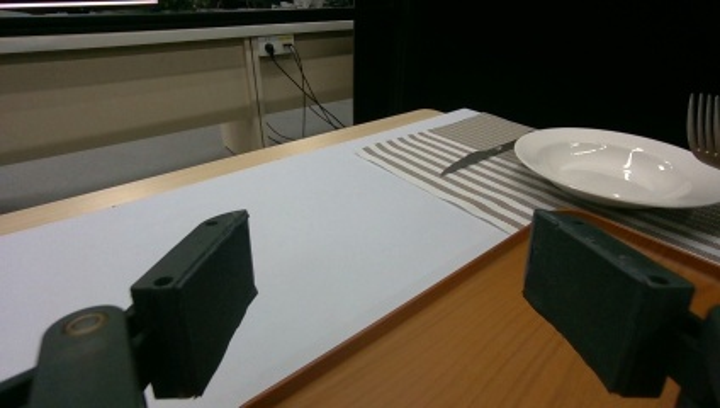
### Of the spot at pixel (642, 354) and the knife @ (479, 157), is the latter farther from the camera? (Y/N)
Y

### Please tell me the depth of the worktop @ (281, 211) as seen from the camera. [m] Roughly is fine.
~0.40 meters

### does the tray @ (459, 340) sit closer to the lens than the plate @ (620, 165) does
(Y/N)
Y

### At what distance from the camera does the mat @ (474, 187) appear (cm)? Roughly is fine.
~46 centimeters

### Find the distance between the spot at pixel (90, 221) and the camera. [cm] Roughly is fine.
~37 centimeters

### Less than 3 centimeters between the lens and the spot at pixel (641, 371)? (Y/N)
N

